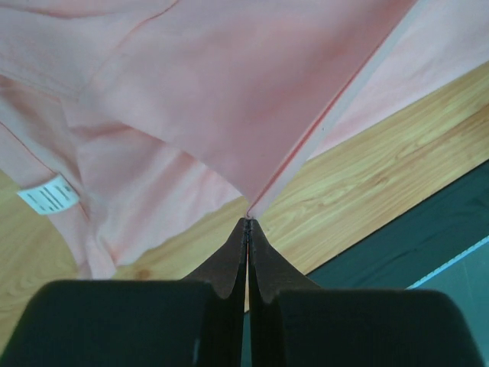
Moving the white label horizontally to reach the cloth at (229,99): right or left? right
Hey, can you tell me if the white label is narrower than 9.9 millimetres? no
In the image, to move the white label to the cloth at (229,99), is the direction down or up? up
